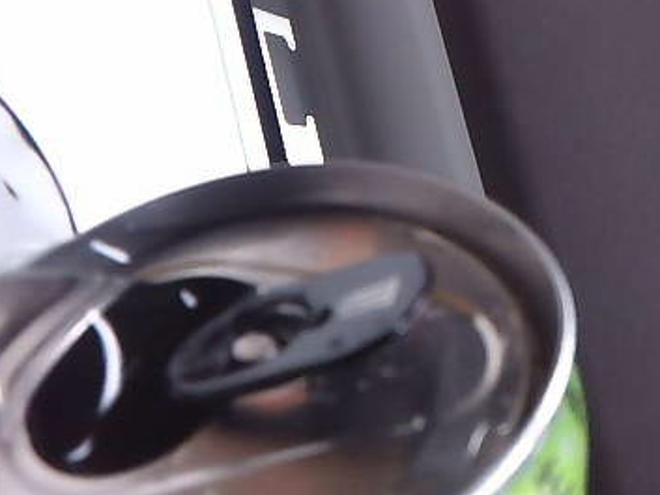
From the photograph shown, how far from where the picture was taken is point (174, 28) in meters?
0.33

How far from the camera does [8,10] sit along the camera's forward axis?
0.26 metres

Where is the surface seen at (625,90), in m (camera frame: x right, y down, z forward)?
(0.142, -0.075, 0.396)

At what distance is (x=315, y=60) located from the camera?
1.350 feet

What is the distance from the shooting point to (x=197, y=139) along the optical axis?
32.1 cm

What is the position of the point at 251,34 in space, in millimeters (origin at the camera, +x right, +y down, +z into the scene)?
(-34, -93, 369)

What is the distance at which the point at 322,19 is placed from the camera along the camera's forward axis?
42.8 cm

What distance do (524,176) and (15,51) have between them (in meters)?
0.25

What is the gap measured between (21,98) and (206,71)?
0.09m

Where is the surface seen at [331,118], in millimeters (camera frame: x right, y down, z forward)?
(1, -62, 409)

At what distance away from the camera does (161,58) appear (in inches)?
12.43

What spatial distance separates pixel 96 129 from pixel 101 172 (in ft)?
0.05

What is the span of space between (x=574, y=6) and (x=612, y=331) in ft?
0.53

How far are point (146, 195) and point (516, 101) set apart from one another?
214mm

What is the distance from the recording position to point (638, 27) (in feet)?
1.29

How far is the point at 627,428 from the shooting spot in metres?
0.40

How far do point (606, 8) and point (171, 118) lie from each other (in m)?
0.22

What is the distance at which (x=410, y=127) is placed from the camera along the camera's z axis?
415 mm
